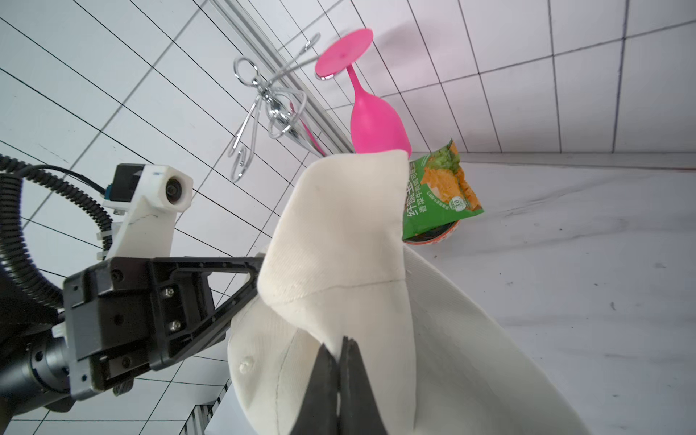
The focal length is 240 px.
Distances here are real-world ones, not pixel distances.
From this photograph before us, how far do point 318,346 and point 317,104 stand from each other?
575mm

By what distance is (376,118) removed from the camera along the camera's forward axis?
33.8 centimetres

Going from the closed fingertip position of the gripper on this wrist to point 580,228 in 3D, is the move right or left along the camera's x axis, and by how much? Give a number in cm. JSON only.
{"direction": "right", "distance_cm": 28.8}

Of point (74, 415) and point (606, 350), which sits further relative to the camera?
point (74, 415)

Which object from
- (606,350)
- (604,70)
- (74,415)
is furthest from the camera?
(74,415)

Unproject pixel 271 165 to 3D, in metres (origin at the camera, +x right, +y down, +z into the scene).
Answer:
(-0.162, -0.116, 0.585)

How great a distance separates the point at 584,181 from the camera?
1.027ft

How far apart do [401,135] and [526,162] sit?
20.0 cm

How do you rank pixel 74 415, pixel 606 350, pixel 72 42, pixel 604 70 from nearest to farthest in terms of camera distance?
pixel 606 350 → pixel 604 70 → pixel 72 42 → pixel 74 415

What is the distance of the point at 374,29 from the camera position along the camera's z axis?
369 millimetres

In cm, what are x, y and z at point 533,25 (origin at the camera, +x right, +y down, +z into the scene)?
(20.7, -19.1, 25.9)

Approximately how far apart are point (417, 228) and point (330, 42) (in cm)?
34.2

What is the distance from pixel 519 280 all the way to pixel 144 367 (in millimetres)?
380

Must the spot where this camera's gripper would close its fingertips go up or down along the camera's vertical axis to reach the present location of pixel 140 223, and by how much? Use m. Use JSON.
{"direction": "up", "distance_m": 0.046}

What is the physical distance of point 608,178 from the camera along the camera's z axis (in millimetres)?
298

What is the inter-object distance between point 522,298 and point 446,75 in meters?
0.30

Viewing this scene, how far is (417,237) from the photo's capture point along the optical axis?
0.36m

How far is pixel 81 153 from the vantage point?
1.297ft

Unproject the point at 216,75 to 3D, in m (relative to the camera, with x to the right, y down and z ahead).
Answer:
(-0.247, -0.268, 0.493)

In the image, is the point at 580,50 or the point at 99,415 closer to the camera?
the point at 580,50

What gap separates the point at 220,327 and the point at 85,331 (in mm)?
68

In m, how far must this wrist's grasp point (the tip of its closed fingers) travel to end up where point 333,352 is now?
0.01

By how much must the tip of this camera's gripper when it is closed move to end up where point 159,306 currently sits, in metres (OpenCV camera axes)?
(-0.116, 0.003, 0.062)

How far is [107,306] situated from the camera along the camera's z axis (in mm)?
138

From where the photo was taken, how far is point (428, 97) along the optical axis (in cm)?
41.4

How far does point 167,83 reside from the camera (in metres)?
0.45

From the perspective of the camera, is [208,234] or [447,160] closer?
[447,160]
